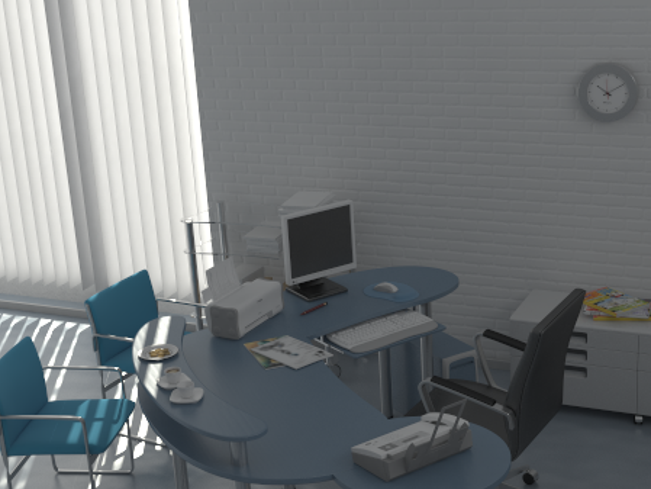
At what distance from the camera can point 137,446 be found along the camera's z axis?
6.27m

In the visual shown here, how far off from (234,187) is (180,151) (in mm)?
415

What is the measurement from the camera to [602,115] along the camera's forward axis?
622 cm

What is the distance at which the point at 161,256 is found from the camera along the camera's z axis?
7699mm

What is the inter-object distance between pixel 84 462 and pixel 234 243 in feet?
5.13

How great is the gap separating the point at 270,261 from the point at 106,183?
4.02ft

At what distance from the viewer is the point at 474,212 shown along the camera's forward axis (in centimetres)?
671

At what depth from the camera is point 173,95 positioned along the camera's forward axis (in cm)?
731

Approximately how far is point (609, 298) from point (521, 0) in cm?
149

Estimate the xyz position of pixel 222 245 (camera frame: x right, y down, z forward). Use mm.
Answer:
(-566, 9, 7043)

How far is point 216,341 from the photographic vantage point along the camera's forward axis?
18.0 feet

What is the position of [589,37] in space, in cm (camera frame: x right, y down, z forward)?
(124, -98, 619)

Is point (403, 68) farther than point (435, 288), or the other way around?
point (403, 68)

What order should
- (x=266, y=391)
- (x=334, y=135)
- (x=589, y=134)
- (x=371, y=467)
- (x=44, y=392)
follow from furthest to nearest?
(x=334, y=135), (x=589, y=134), (x=44, y=392), (x=266, y=391), (x=371, y=467)

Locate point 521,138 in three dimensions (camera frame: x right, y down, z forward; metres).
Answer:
(0.97, -0.52, 6.48)

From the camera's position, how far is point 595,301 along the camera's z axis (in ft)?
20.6

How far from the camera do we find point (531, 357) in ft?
16.3

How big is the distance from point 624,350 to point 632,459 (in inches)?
20.8

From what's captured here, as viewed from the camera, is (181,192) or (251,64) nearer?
(251,64)

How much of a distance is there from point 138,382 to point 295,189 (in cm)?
223

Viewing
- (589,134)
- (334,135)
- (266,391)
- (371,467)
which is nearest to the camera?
(371,467)

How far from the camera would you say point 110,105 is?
7.62m

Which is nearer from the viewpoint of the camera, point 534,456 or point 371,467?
point 371,467
